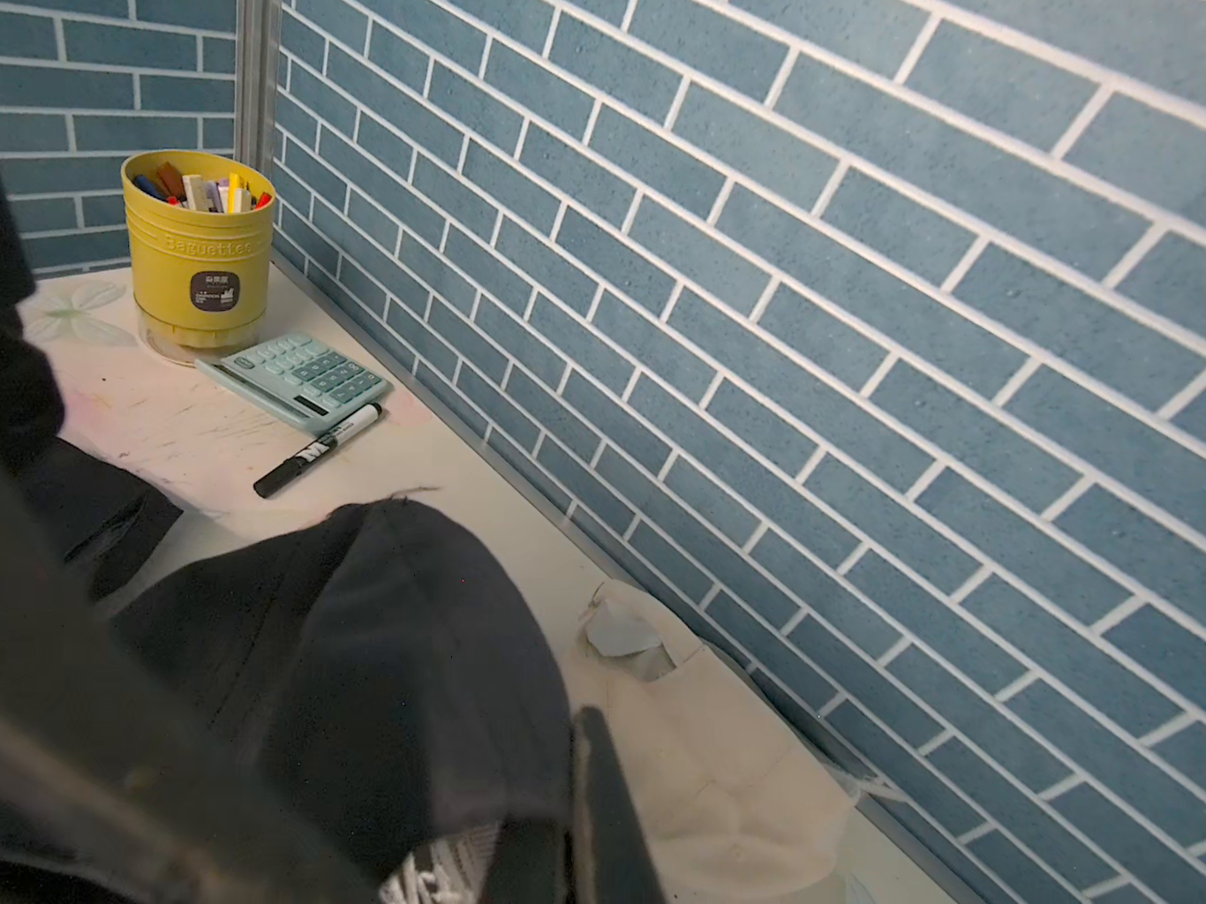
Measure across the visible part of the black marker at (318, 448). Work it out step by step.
Physical size ~ 14.3 cm
Edges: (257, 493), (379, 405)
Size in pixels = sqrt((379 - 257)**2 + (493 - 405)**2) = 150 px
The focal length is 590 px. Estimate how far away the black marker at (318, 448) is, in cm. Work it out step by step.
Depth = focal length * physical size / size in pixels = 590 * 14.3 / 150 = 56.2 cm
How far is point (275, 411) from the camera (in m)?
0.560
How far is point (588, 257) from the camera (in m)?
0.525
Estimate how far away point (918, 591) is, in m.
0.441
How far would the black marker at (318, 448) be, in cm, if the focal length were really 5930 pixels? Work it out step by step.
Depth = focal length * physical size / size in pixels = 5930 * 14.3 / 150 = 565.3 cm
